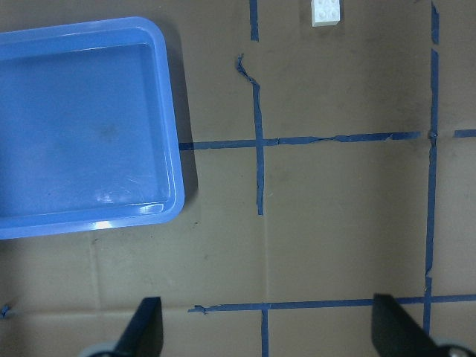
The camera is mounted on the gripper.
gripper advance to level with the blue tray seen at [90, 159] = 32.9 cm
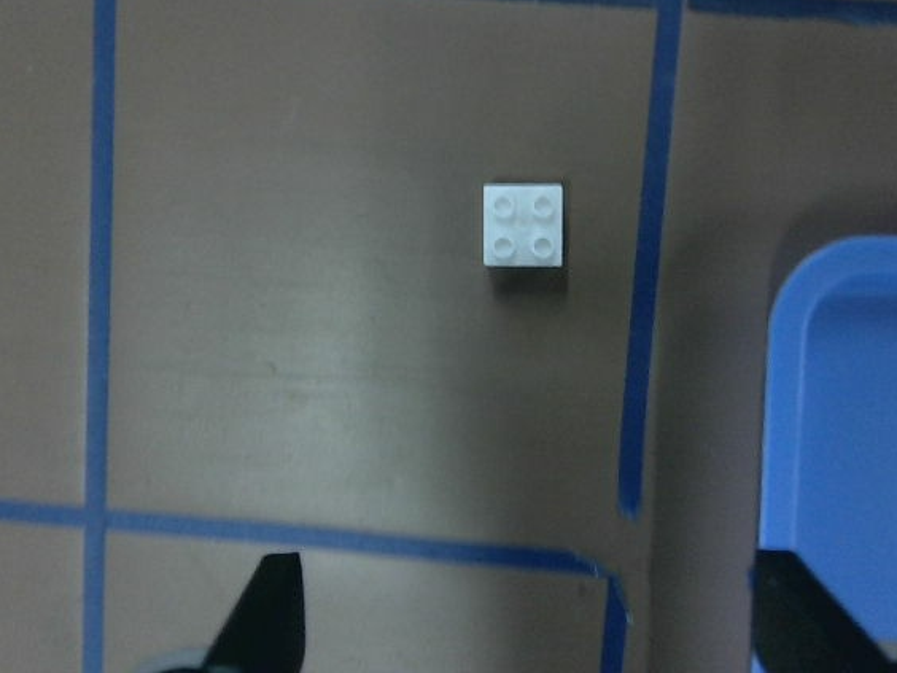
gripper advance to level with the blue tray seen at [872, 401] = 15.7 cm
